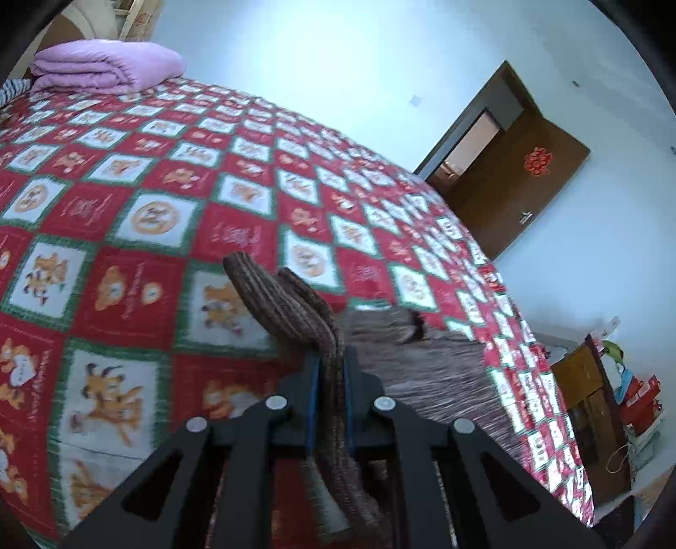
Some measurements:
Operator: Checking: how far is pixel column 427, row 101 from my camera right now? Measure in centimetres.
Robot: 163 centimetres
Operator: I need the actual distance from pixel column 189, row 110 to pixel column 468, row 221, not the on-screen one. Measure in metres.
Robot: 2.72 metres
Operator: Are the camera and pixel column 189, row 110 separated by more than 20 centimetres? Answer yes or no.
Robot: yes
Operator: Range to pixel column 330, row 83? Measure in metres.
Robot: 1.44 metres
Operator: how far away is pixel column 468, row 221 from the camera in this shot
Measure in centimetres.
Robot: 244 centimetres
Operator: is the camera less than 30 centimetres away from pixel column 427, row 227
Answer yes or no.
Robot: no
